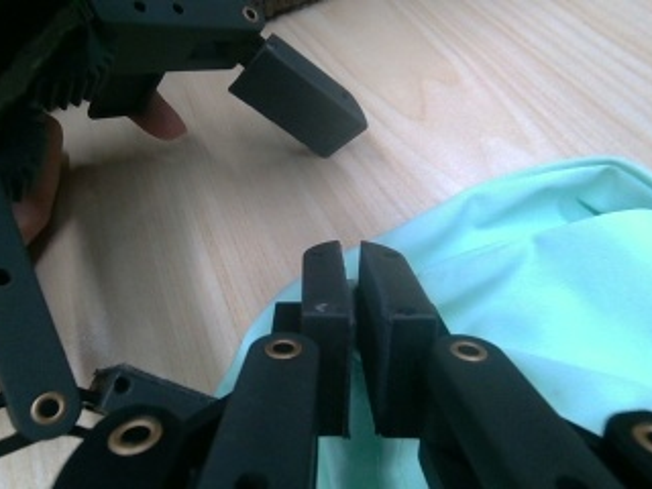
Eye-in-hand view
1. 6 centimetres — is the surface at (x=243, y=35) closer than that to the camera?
Nope
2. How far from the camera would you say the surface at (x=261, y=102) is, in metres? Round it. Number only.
0.14
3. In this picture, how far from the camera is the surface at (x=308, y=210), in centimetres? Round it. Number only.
15
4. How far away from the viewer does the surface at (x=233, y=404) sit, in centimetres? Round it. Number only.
6
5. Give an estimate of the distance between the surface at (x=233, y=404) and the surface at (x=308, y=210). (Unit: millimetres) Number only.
96
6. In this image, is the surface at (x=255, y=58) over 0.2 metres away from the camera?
Nope
